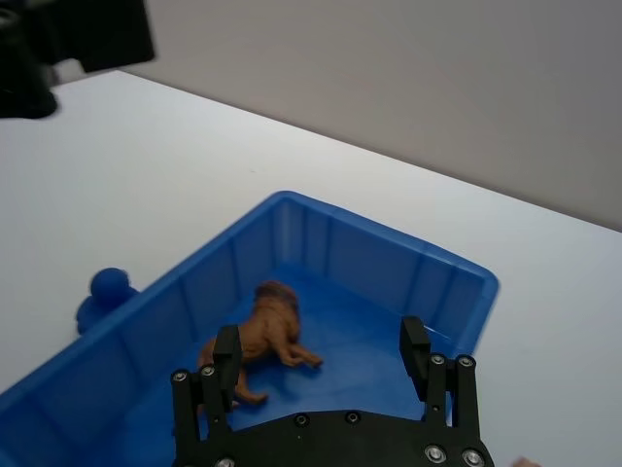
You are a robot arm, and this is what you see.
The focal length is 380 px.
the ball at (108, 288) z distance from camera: 27.7 centimeters
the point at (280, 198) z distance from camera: 30.8 centimeters
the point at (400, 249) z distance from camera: 27.4 centimeters
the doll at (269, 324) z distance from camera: 25.7 centimeters
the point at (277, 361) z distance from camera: 27.5 centimeters
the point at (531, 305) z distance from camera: 32.6 centimeters
